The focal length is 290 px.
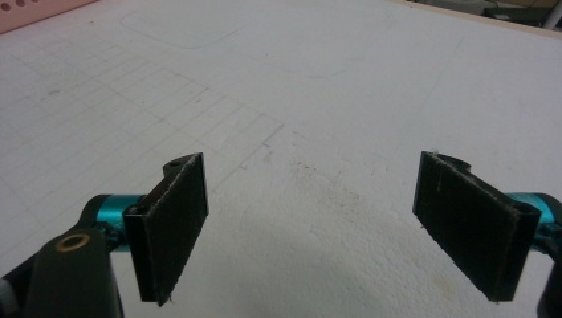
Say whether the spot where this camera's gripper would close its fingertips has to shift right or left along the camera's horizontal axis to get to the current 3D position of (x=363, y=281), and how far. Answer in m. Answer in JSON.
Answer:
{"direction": "right", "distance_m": 0.030}

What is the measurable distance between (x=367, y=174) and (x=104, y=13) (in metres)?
0.372

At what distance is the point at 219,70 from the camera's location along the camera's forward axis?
25.9cm

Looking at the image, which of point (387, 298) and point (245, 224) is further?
point (245, 224)

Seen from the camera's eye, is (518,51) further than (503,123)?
Yes

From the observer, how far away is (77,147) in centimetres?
19.7

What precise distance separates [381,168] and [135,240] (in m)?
0.150

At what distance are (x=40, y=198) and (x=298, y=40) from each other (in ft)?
0.819

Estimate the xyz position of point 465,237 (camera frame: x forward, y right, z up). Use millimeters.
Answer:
(76, 49, -21)

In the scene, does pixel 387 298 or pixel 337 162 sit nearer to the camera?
pixel 387 298

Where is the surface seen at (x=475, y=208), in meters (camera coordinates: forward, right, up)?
(0.073, 0.049, -0.013)

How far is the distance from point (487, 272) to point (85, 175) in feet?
0.680

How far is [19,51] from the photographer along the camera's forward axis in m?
0.292

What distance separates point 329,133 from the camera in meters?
0.202

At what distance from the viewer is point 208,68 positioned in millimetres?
262

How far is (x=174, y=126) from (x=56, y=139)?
0.272ft

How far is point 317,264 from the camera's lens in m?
0.141

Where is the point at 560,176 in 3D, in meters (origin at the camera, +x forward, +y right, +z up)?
(0.173, 0.169, -0.011)

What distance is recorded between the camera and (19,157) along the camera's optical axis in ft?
0.633

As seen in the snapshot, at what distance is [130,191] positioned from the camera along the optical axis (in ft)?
0.564

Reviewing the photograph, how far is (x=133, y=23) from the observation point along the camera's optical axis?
332 millimetres

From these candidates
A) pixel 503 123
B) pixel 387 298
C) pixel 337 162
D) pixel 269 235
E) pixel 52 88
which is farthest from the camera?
pixel 52 88

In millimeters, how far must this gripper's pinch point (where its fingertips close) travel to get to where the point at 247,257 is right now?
59

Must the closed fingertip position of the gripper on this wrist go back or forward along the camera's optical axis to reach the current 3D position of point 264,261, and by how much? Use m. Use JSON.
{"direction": "forward", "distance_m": 0.030}

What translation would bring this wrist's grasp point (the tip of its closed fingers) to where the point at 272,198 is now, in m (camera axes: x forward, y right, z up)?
(0.054, -0.014, -0.016)

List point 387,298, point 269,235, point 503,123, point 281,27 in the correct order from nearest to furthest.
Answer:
1. point 387,298
2. point 269,235
3. point 503,123
4. point 281,27

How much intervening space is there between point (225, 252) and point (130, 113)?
0.469 ft
